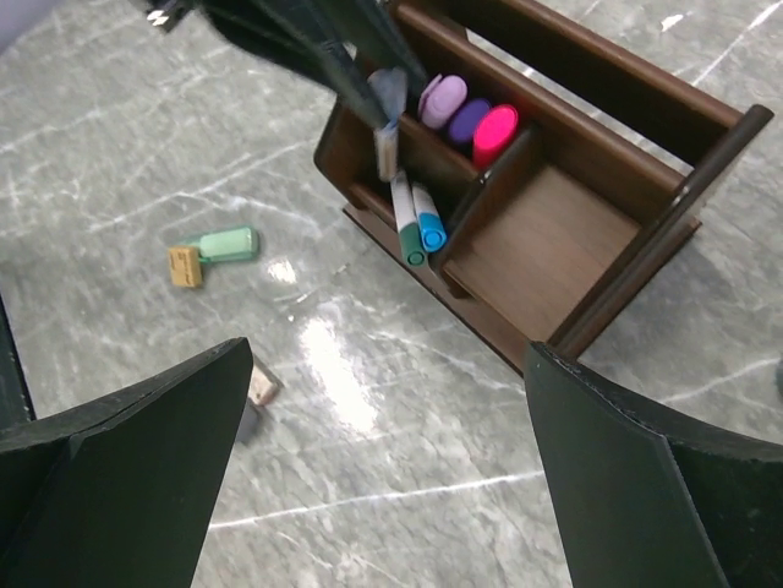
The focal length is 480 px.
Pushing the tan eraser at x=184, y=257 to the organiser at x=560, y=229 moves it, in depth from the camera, closer
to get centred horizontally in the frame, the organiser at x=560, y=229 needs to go left.
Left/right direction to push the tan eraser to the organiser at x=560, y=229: right.
